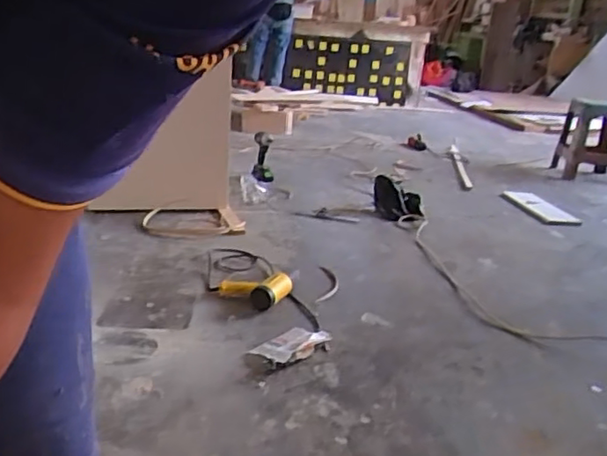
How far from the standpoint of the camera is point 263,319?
169.5 cm

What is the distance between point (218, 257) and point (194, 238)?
22.9 centimetres

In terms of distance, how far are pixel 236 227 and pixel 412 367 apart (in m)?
0.967

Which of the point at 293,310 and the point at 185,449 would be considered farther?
the point at 293,310

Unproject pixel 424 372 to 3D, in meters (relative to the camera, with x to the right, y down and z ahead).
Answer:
(0.294, 0.352, 1.530)

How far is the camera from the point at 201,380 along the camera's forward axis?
139.7cm

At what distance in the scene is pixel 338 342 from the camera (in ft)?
5.276

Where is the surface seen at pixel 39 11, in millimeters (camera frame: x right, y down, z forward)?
(-92, -75, 218)

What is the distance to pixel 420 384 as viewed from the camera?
1.503 meters

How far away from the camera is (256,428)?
1260mm

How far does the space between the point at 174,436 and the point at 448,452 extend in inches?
20.93

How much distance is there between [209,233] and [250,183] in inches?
26.29

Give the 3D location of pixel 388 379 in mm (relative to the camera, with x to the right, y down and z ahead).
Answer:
(193, 346, 1433)

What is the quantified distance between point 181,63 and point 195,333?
4.600 feet

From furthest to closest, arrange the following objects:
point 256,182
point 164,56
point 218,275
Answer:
point 256,182
point 218,275
point 164,56

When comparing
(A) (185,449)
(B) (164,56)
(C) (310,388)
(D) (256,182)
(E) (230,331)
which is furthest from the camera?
(D) (256,182)

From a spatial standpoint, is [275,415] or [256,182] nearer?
[275,415]

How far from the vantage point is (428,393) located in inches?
56.92

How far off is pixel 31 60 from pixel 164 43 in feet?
0.155

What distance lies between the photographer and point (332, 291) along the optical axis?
74.19 inches

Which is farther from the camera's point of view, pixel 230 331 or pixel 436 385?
pixel 230 331

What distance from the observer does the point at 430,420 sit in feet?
4.478

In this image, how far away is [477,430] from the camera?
1.277 metres
